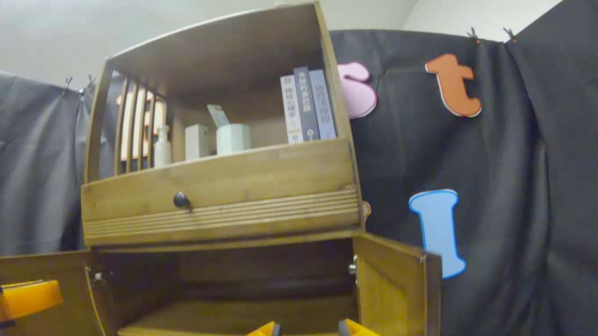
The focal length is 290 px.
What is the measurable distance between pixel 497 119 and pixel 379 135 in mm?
448

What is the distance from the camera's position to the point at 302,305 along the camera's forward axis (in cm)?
63.9

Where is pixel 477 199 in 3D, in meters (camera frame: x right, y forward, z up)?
(0.546, 0.740, -0.090)

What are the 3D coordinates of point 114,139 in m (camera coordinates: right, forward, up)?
(-0.698, 0.914, 0.152)

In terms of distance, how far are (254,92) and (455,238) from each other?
2.644ft

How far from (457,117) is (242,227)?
0.801m

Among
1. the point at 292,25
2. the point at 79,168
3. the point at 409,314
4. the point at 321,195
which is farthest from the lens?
the point at 79,168

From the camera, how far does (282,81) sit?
72.3 cm

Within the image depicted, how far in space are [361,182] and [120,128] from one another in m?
0.710

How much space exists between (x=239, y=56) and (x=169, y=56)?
210 millimetres

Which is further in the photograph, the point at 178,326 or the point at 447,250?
the point at 447,250

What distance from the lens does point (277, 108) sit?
84.7 cm

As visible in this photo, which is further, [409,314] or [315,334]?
[315,334]

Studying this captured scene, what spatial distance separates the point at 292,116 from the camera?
665 millimetres

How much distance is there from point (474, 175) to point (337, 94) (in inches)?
22.39

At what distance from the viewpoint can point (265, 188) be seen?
16.66 inches

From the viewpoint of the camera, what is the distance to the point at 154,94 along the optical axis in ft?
2.874

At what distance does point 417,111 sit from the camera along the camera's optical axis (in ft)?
2.794

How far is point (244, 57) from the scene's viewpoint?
0.770m

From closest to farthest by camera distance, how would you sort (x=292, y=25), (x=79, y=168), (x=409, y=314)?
(x=409, y=314), (x=292, y=25), (x=79, y=168)

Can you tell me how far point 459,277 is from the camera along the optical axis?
68.4 centimetres

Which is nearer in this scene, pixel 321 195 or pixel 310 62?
pixel 321 195

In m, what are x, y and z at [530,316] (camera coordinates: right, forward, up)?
(0.804, 0.591, -0.533)
